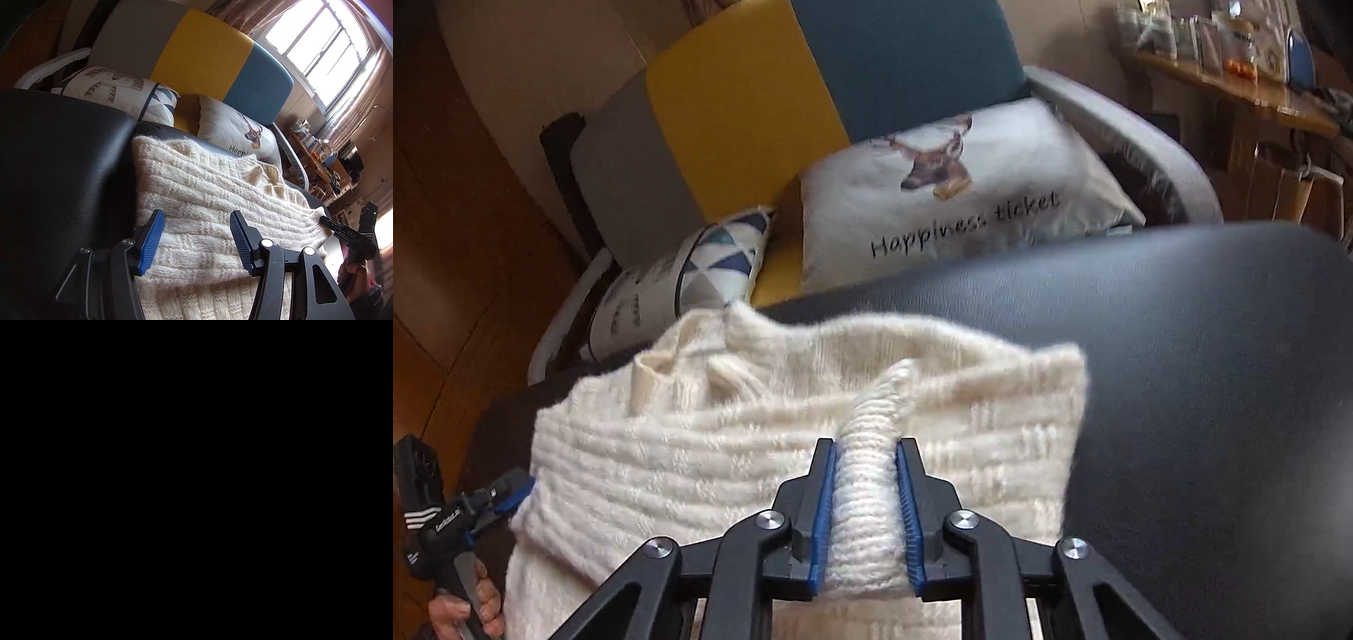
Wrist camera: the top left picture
Q1. How far away does the cream knitted sweater seen at <209, 196> sit from the point where this was shot?
A1. Close to 152 millimeters.

Q2. Check whether the spot at pixel <309, 111> lies at a greater depth than the patterned cushion seen at <118, 96>. Answer yes or no.
A2. Yes

Q3. I want to know how far the spot at pixel <224, 224> is from the camera.
A3. Depth: 142 millimeters.

Q4. Depth of the spot at pixel <162, 72> from the viewer?
A4. Somewhere near 579 millimeters.

Q5. Am I right that the spot at pixel <178, 135> is closer to the camera than the spot at pixel <232, 92>, or not? Answer yes or no.
A5. Yes

Q6. From where this photo was taken, how far away is the spot at pixel <261, 122>?
A6. I'd say 819 millimeters.

Q7. Estimate how far from the lens the spot at pixel <258, 110> is.
A7. 766 millimeters from the camera.

